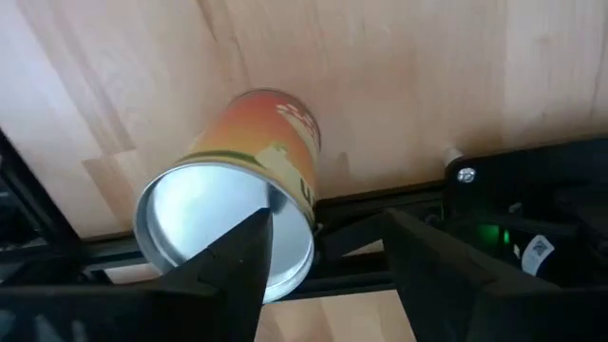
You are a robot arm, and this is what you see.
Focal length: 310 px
The distance between the lens and the point at (208, 79) is 7 inches.
The orange tin at (242, 203) lies at roughly 5 inches from the camera.
The distance from the camera to the point at (154, 131) comes out to 8 inches.
